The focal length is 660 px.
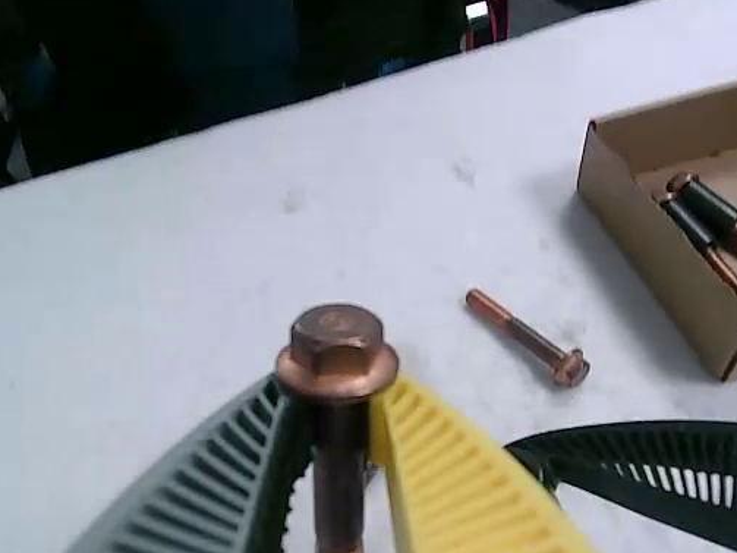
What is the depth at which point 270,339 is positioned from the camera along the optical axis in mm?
354

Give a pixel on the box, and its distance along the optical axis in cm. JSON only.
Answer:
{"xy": [649, 238], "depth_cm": 34.3}

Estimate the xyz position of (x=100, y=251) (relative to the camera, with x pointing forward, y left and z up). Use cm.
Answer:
(41.3, 16.6, 1.5)

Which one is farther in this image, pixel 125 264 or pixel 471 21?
pixel 471 21

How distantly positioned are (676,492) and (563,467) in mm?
30

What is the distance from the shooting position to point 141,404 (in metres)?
0.335

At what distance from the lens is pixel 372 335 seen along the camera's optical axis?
0.380 ft

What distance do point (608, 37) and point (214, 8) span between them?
1.001 feet

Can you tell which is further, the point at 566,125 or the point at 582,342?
the point at 566,125

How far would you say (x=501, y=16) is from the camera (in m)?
1.494

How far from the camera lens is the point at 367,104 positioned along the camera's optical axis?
0.493 m

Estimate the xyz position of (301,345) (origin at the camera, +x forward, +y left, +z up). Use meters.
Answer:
(0.116, 0.012, -0.012)

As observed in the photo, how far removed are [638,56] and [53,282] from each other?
1.448 ft

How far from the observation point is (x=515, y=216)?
40.1 centimetres

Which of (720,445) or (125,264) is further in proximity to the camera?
(125,264)

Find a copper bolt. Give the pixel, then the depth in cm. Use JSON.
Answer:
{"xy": [336, 357], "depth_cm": 11.4}

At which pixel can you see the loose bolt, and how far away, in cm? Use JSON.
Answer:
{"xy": [526, 339], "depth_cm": 33.1}

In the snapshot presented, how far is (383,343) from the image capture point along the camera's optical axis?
0.120 meters

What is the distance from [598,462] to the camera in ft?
0.546

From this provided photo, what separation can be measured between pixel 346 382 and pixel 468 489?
0.030m
